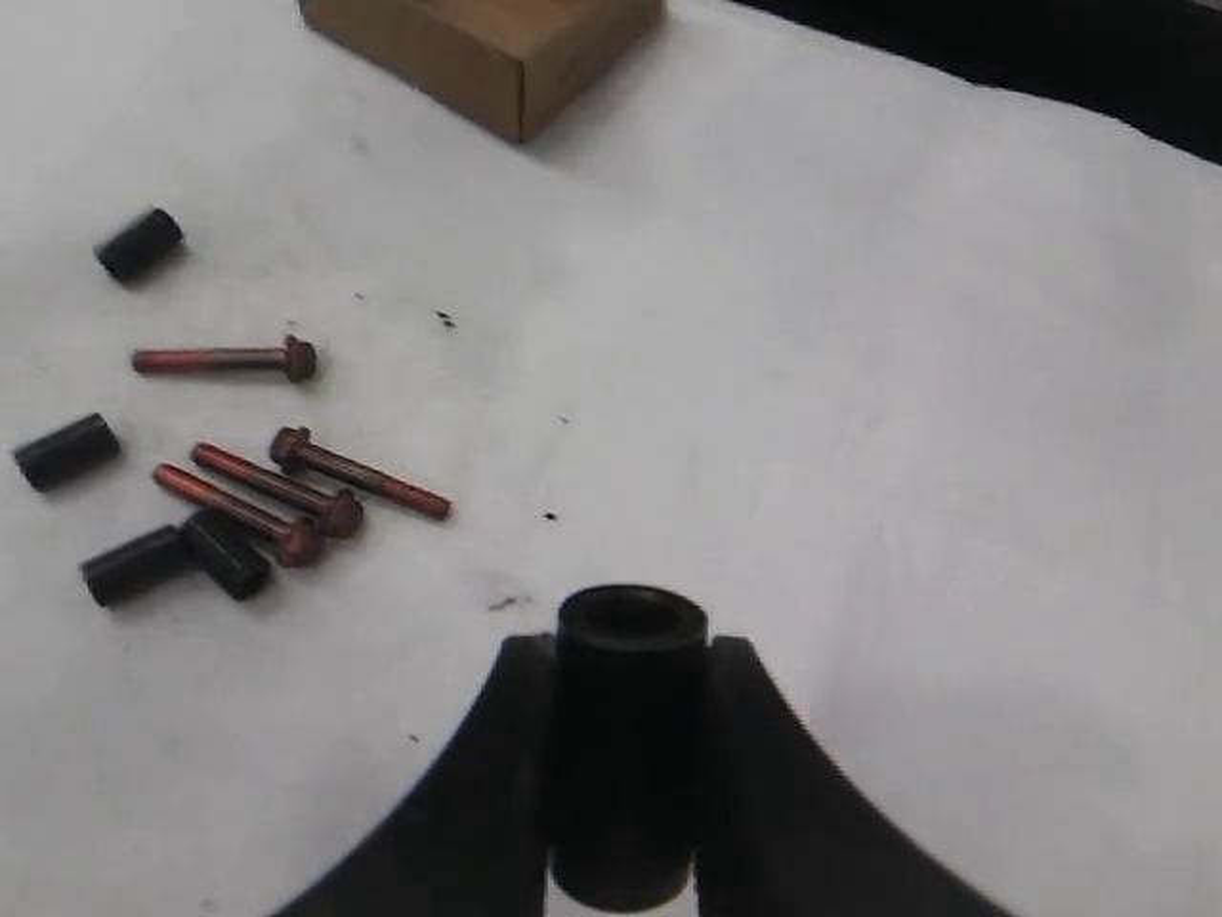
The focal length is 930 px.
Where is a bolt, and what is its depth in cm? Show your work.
Location: (294, 453)
Edges: (273, 439), (437, 521)
Size in pixels = √((437 − 273)² + (521 − 439)²) = 183 px
Actual size ≈ 7.3 cm
Depth = focal length × actual size / size in pixels = 930 × 7.3 / 183 = 37.1 cm
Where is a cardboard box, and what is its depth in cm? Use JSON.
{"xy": [506, 62], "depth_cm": 45.7}
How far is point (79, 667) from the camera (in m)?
0.333
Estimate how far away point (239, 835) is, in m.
0.313
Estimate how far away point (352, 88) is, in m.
0.484
